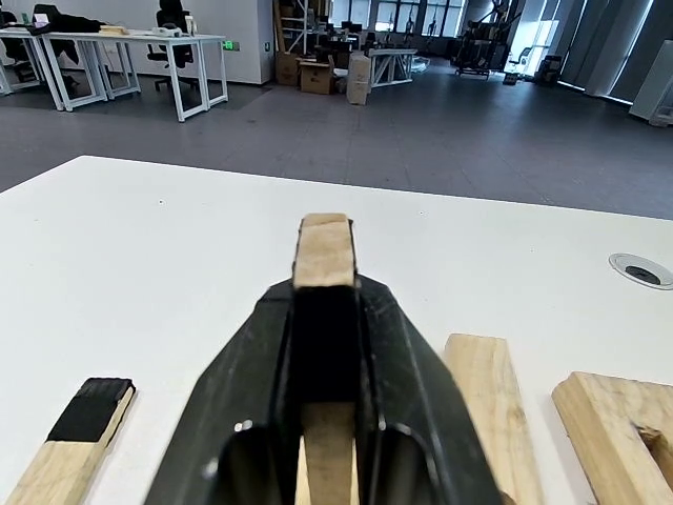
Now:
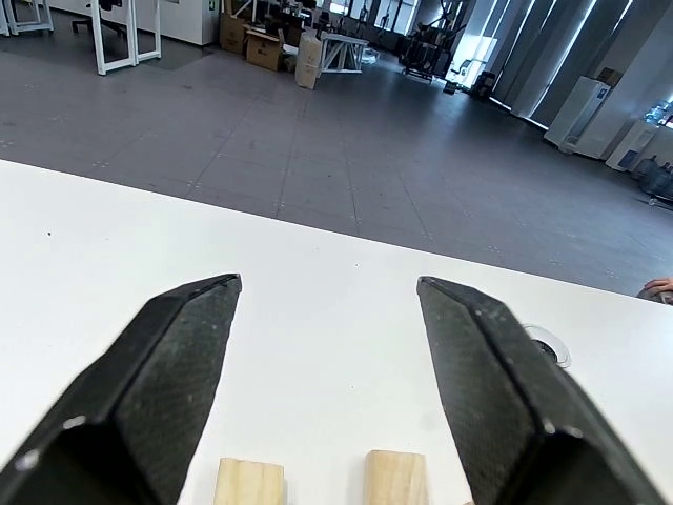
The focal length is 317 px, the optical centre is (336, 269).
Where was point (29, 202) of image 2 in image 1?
[144, 180]
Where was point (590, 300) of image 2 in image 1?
out of view
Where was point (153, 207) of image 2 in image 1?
[236, 179]
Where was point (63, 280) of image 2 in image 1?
[174, 227]
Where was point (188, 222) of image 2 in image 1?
[266, 187]
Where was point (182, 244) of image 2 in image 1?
[262, 202]
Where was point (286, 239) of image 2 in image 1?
[351, 194]
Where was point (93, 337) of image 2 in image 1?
[200, 262]
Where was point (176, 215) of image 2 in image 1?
[255, 183]
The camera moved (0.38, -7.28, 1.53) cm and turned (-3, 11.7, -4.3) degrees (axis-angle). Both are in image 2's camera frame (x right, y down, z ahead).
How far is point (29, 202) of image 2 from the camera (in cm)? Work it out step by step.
Match in image 1: (144, 180)
Lens distortion: small
Without the rotation = (144, 180) rotated by (3, -11.7, 4.3) degrees = (46, 125)
Parallax in y = 125 - 202 = -77 px
Pixels from centre = 125 - 269 = -144 px
Depth = (focal length * move down - pixels from centre * move ahead) / parallax = (317 * (-7.28) - (-144) * 1.53) / (-77) = (-2307.76 - (-220.32)) / (-77) = -2087.44 / (-77) = 27.1 cm
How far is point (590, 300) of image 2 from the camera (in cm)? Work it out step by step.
Match in image 1: out of view, so can't triangulate
Depth: about 40.8 cm
